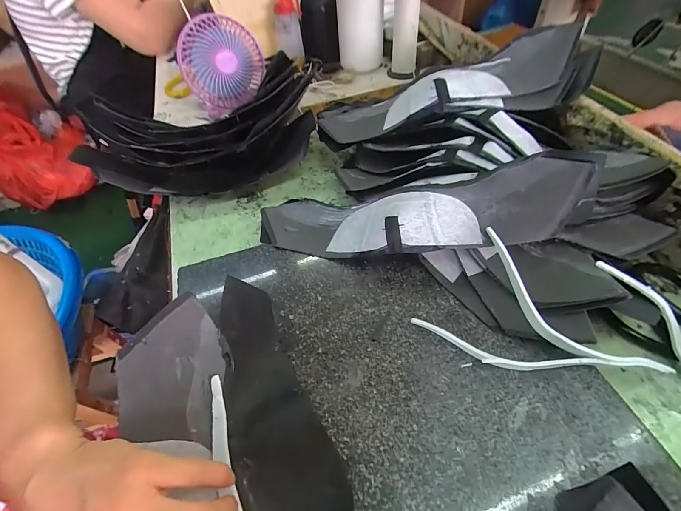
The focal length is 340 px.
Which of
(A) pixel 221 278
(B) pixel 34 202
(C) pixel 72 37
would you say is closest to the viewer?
(A) pixel 221 278

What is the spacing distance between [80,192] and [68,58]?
106.9 cm

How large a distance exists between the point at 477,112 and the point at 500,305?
236 millimetres

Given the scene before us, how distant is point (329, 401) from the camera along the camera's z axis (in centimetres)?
27.4

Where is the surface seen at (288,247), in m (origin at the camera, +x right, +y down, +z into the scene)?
(-0.060, -0.009, 0.381)

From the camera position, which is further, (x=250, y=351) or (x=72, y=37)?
(x=72, y=37)

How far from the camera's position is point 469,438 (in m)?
0.251

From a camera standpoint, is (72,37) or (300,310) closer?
(300,310)

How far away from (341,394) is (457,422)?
0.092 metres

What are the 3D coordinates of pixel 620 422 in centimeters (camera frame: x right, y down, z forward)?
(20.8, 12.4, 24.9)

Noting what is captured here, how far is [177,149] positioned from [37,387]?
13.39 inches

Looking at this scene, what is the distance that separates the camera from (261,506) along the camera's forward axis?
22.9cm

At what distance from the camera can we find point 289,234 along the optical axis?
38.7cm

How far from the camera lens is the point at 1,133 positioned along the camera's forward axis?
1476 mm

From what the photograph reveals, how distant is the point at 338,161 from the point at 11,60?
68.40 inches

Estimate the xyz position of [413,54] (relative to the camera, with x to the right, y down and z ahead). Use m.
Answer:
(0.135, -0.369, 0.616)

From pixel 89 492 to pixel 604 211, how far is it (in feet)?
1.468

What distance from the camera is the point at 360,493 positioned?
23.4 centimetres

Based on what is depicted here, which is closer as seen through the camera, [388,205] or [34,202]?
[388,205]

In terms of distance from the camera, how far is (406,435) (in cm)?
25.5

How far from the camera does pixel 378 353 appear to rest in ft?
0.972

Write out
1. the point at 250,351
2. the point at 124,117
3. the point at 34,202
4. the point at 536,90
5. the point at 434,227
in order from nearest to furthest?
the point at 250,351
the point at 434,227
the point at 536,90
the point at 124,117
the point at 34,202

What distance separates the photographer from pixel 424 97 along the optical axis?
1.361 ft
